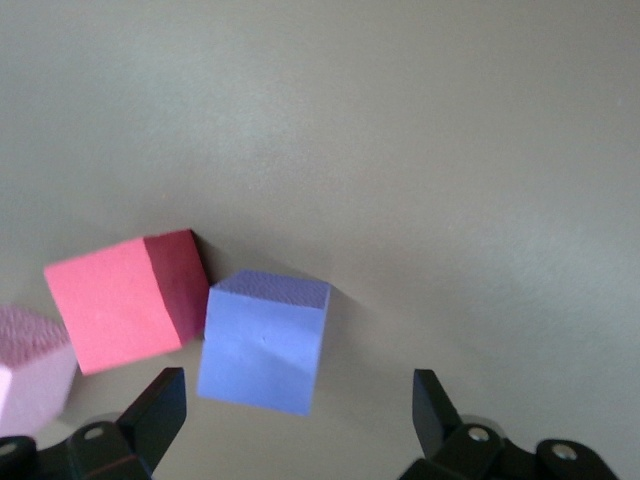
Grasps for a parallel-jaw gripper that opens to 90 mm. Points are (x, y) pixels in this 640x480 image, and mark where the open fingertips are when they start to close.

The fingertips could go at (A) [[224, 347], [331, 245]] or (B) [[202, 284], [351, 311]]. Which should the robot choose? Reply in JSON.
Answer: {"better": "B", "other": "finger_hits_object"}

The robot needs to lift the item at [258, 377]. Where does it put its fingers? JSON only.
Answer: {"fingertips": [[207, 295], [335, 373]]}

